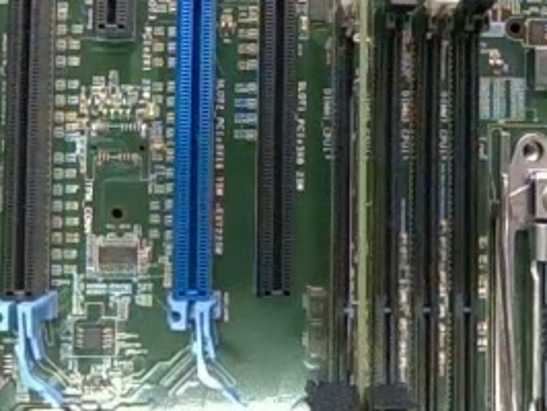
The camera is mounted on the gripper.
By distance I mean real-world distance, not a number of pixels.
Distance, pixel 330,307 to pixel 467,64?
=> I get 0.073 m.
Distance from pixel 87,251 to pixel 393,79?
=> Looks like 0.090 m.
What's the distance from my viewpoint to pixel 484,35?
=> 0.209 m or so.
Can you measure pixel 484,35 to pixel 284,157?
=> I'd say 0.062 m.
